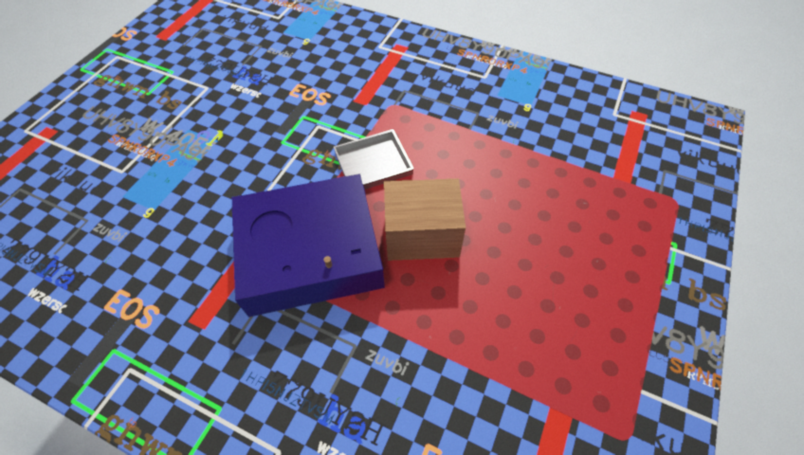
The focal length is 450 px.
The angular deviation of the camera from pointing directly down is 32 degrees.
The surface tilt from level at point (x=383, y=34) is 0 degrees.
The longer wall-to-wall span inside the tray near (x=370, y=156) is 76 mm.
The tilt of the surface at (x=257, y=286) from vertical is 90 degrees.
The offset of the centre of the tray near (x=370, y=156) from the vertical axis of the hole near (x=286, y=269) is 184 mm.
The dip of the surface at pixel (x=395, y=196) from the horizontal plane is 0 degrees.
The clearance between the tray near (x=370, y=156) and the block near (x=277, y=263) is 7 mm.
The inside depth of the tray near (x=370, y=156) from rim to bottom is 10 mm.
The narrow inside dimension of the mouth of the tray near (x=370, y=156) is 66 mm.
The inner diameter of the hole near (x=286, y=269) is 9 mm.
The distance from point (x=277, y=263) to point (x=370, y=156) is 193 mm.
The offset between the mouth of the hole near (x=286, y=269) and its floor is 3 mm.
